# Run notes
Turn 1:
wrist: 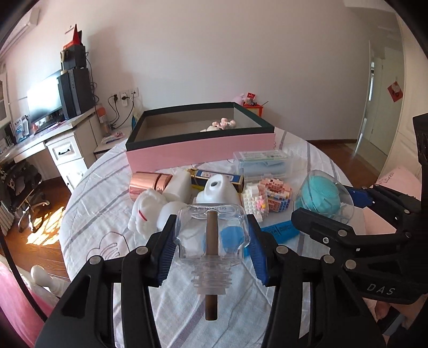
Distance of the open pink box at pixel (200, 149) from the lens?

28.7cm

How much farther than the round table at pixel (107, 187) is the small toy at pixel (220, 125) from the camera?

9.9cm

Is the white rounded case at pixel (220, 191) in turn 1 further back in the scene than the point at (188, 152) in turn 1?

no

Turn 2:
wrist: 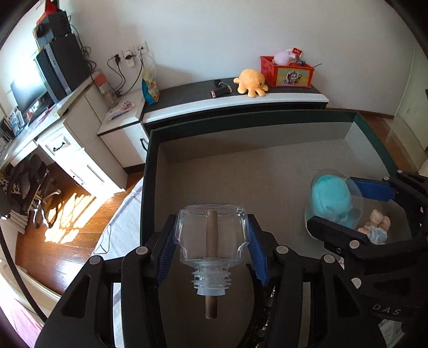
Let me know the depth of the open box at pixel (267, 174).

17.6cm

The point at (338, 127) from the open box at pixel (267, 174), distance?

13.5cm

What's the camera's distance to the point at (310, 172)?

17.2cm

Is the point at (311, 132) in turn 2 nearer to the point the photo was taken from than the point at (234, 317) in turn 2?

no

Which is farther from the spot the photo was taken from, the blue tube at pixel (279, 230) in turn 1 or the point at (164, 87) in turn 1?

the point at (164, 87) in turn 1

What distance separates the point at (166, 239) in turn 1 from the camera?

8.8cm

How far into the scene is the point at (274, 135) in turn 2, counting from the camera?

18.0cm

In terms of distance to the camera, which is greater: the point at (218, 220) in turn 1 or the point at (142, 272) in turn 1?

the point at (218, 220) in turn 1

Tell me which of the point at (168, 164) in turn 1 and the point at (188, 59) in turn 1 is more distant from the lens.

the point at (188, 59) in turn 1

